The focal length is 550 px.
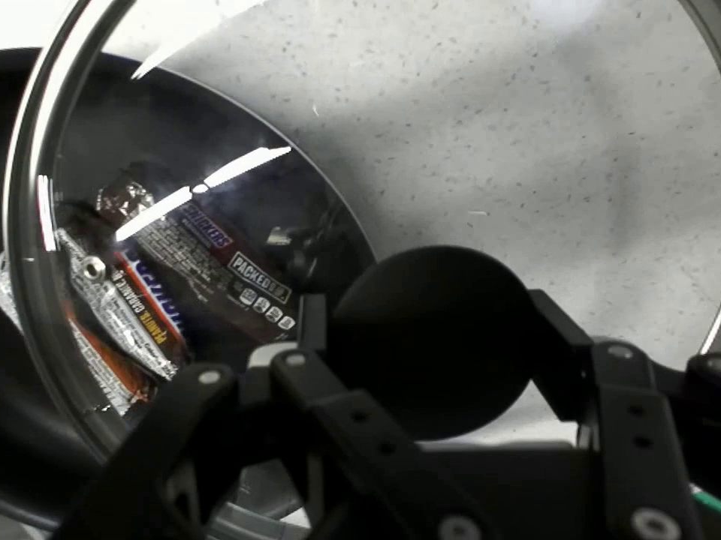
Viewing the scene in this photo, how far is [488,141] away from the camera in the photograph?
28.3 centimetres

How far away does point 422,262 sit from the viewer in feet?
0.475

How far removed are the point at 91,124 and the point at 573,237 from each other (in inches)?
10.25

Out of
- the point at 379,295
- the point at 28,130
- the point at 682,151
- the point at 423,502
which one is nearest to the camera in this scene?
the point at 423,502

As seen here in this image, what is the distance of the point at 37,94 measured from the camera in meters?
0.168

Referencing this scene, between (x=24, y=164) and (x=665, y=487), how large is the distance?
191mm

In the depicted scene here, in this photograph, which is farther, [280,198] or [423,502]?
[280,198]

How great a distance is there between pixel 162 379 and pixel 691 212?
302 mm

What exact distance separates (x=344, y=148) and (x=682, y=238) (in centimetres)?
19.2

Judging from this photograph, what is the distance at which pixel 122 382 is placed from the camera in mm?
305

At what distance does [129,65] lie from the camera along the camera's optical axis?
0.203 meters

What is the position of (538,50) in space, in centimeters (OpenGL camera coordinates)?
(8.4, 10.4, -26.5)

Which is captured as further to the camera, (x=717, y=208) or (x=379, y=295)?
(x=717, y=208)

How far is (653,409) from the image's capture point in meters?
0.097

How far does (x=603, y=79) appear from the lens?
0.272 meters

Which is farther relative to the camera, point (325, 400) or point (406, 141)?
point (406, 141)

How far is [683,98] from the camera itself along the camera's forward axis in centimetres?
27.8

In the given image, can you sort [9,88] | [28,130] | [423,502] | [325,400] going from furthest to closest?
[9,88] > [28,130] > [325,400] > [423,502]

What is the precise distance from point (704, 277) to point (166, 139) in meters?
0.304

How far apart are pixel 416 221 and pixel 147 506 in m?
0.237

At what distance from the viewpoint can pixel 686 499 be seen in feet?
0.251

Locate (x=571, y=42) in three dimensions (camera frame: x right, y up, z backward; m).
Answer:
(0.099, 0.107, -0.264)

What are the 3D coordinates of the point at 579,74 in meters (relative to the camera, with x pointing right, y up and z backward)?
(0.105, 0.094, -0.270)
